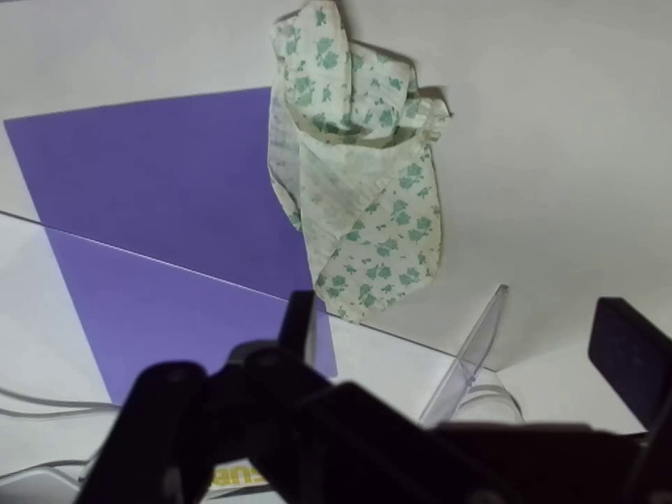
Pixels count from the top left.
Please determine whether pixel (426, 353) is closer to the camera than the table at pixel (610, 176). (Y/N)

N

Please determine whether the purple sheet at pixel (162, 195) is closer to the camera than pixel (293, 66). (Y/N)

N

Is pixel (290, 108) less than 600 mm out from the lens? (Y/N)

Y

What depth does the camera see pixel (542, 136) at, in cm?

Close to 49.4 cm.

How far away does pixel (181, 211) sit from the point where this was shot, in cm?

51.7 cm.

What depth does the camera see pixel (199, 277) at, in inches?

I'd say 21.4 in.

